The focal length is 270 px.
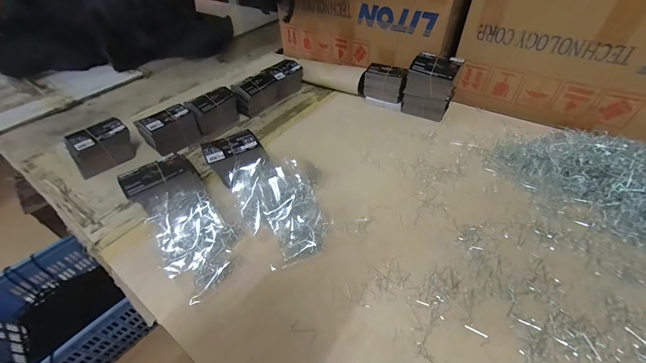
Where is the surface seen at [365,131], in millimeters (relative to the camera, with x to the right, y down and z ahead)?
(99, -118, 645)

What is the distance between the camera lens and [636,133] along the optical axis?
1.865 ft

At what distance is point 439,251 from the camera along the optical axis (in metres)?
0.423

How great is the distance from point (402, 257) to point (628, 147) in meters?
0.414

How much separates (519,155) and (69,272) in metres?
1.440

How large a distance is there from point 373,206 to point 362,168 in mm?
102

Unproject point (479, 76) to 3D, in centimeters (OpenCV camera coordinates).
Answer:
(38.8, -25.9, 68.0)

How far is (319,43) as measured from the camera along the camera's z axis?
89.9cm

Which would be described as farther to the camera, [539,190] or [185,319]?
[539,190]

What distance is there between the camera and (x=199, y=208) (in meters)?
0.454

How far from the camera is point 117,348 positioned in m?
0.894

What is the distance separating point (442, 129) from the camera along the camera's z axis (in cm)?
65.4

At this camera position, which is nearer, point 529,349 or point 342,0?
point 529,349

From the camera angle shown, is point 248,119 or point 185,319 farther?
point 248,119

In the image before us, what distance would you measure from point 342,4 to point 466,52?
35.7 cm

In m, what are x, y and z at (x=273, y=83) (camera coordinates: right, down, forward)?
(-0.130, -0.256, 0.716)

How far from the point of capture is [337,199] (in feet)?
1.652

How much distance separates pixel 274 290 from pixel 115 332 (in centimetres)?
79.6

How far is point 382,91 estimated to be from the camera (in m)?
0.699

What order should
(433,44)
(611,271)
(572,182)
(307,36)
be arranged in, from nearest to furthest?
1. (611,271)
2. (572,182)
3. (433,44)
4. (307,36)

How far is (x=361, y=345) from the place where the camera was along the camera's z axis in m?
0.339

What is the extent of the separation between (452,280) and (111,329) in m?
0.975

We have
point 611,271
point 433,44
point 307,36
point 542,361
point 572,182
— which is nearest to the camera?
point 542,361
